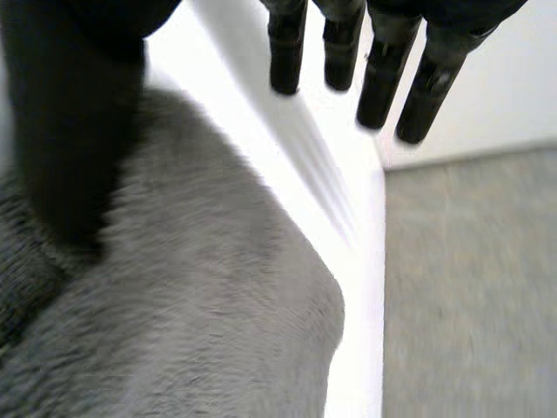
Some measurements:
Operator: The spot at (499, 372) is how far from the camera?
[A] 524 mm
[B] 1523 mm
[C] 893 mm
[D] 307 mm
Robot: A
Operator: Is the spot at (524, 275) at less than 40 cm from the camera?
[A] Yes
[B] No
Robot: B
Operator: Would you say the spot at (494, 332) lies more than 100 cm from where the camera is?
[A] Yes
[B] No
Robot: B
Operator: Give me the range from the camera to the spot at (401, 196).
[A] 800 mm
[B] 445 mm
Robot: A
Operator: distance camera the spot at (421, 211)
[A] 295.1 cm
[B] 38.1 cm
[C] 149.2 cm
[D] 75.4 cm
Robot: D
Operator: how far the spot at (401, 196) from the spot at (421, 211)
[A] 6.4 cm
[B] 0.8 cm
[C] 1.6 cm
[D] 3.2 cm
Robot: A
